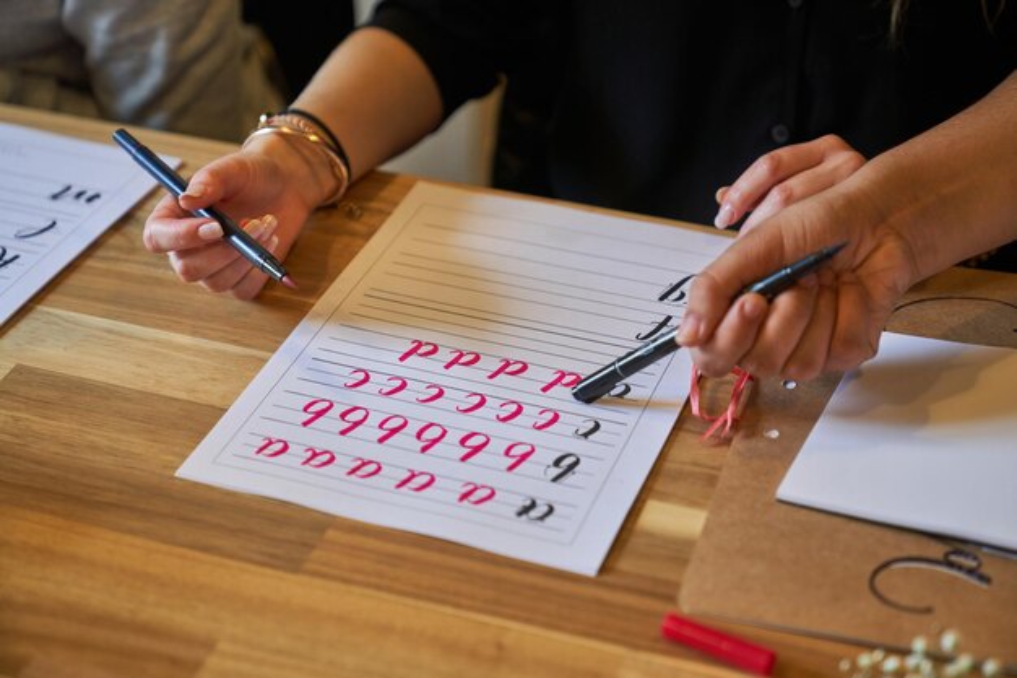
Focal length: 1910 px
Operator: the black brush pen at pixel column 670, row 343, width
(in inches)
Robot: 0.5
Operator: Teleop here, how wide is the white paper sheet at pixel column 471, row 379 so I can set the jaws in inches?
Robot: 8.1
Operator: What distance separates the white paper sheet at pixel column 471, row 379 from the camera in inches?
Robot: 39.6
